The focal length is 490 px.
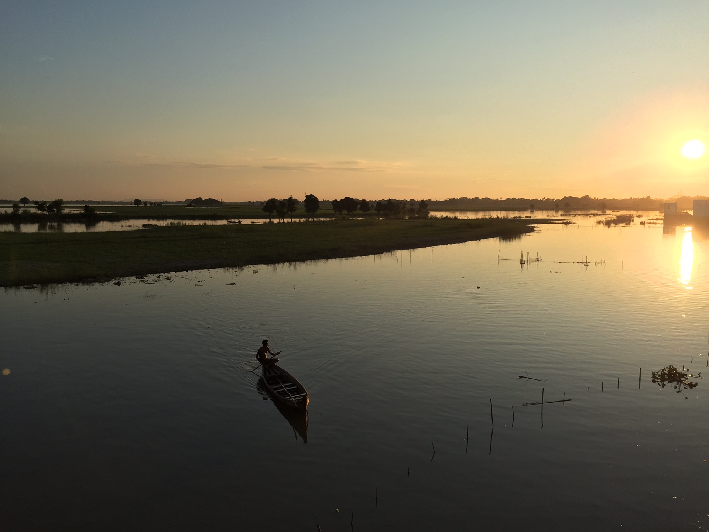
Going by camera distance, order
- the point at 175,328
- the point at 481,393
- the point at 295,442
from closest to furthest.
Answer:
the point at 295,442 → the point at 481,393 → the point at 175,328

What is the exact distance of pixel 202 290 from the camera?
3397 cm

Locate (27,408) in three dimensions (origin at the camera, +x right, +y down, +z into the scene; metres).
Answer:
(-10.39, 4.53, 15.54)

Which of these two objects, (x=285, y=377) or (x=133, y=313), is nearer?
(x=285, y=377)

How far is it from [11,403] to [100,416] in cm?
351

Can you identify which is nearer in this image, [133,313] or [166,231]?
[133,313]

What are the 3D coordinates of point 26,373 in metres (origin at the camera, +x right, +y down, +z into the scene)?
(-12.49, 4.09, 18.62)

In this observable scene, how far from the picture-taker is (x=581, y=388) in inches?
655

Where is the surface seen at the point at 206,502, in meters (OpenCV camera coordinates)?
(-3.25, 5.23, 10.78)

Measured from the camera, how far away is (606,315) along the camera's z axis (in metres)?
26.6

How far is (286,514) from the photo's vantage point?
10.4m

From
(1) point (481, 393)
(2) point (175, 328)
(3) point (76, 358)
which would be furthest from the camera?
(2) point (175, 328)

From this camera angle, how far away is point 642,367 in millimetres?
18672

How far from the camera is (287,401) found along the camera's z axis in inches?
577

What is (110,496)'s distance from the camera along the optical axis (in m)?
11.1

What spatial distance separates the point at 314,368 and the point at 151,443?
6916mm

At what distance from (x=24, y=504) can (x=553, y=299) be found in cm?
2854

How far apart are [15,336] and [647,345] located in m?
29.1

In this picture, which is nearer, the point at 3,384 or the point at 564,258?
the point at 3,384

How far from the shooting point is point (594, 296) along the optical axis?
1260 inches

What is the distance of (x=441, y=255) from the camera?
5641cm

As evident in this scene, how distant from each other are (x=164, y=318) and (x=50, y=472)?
15.0m

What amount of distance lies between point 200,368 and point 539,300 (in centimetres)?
2123
